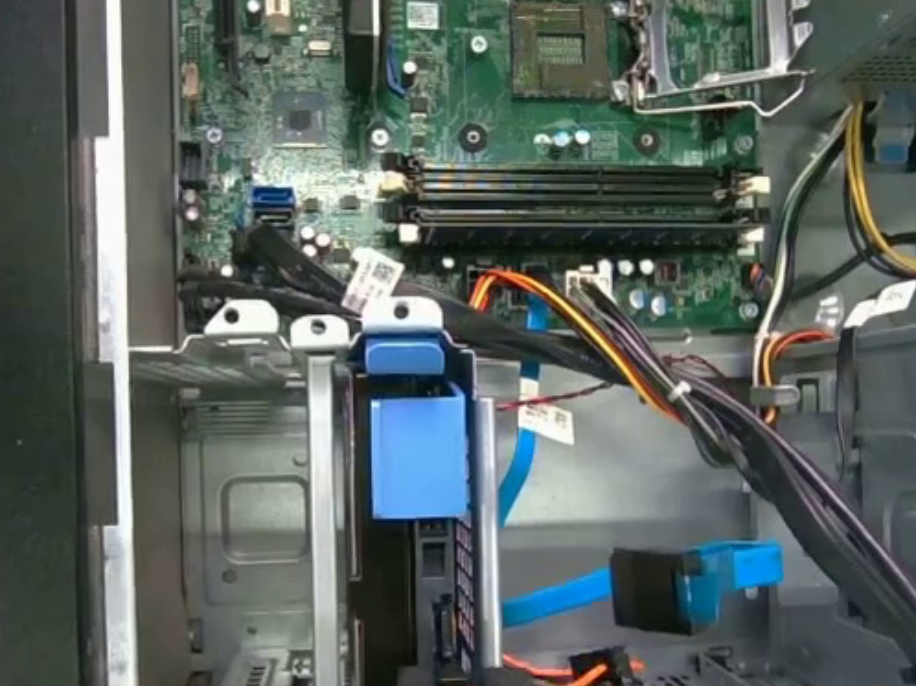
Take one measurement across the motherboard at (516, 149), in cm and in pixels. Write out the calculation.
Real size ≈ 24.4 cm
Endpoints: (179, 149), (756, 149)
Size in the image = 756 - 179 = 577 px
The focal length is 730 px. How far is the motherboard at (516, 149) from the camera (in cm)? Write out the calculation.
Depth = focal length × real size / size in the image = 730 × 24.4 / 577 = 30.9 cm
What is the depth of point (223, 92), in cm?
29.5
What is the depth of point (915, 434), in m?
0.23
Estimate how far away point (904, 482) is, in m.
0.24
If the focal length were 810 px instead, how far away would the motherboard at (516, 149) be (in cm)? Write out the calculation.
Depth = focal length × real size / size in the image = 810 × 24.4 / 577 = 34.3 cm
